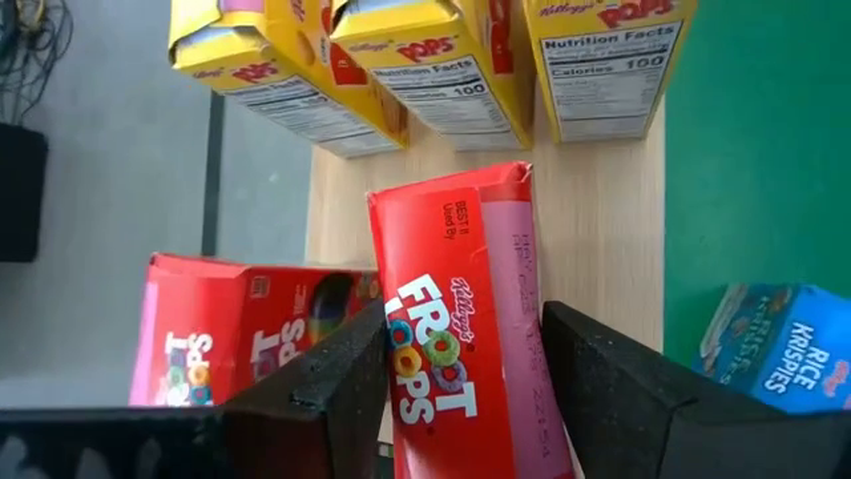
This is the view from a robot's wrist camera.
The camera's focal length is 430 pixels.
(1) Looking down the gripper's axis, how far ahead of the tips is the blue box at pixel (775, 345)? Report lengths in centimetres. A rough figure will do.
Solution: 8cm
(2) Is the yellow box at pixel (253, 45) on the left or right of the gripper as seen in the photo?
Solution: Left
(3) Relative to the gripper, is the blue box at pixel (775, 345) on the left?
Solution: No
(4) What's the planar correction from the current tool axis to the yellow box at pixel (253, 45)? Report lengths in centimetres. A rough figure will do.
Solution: Left: 7cm, up: 7cm
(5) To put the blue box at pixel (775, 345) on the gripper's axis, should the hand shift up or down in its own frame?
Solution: Down
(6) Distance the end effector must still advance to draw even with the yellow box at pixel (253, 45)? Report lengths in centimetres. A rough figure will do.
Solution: 5cm
